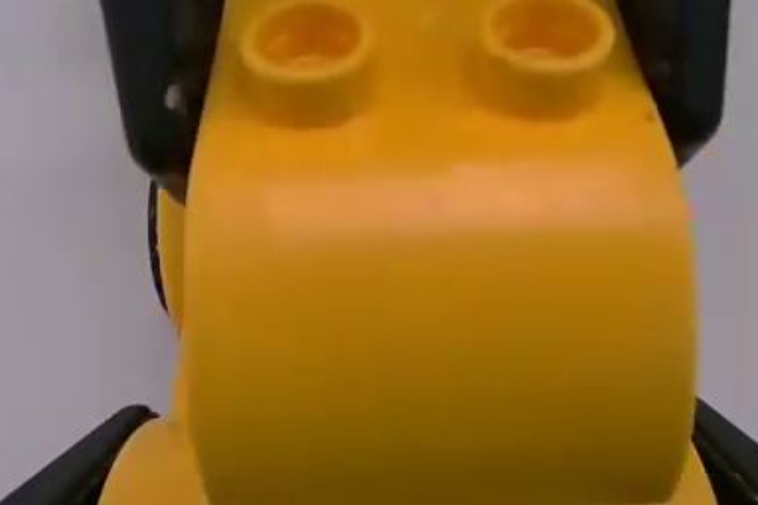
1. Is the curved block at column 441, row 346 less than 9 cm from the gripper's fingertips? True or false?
True
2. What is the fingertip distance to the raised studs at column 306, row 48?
5.6 cm
